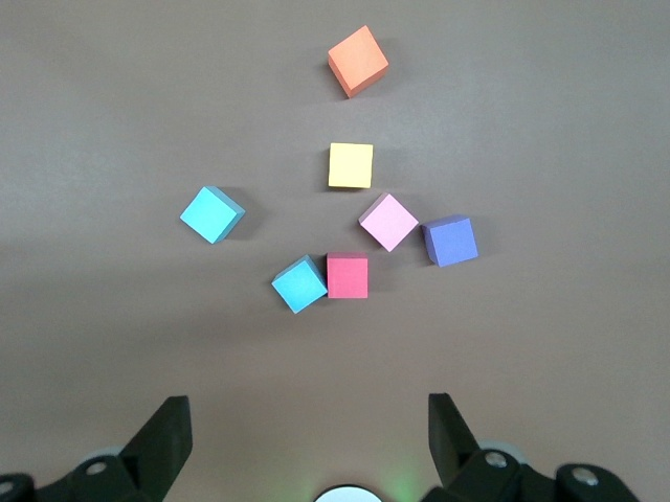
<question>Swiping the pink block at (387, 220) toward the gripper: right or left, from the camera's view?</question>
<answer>Left.</answer>
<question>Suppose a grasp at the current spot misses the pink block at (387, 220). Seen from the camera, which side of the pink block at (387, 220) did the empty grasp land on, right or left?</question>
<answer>Left.</answer>
